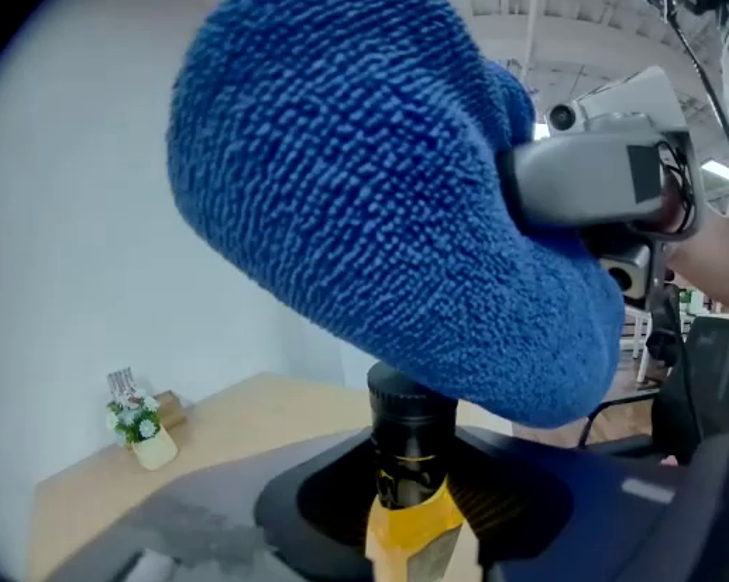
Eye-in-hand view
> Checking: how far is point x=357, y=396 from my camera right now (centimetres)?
62.6 centimetres
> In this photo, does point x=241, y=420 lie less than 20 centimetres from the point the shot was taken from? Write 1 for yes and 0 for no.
0
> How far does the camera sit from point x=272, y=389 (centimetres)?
73.7 centimetres
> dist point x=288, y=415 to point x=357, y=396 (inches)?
8.5 inches
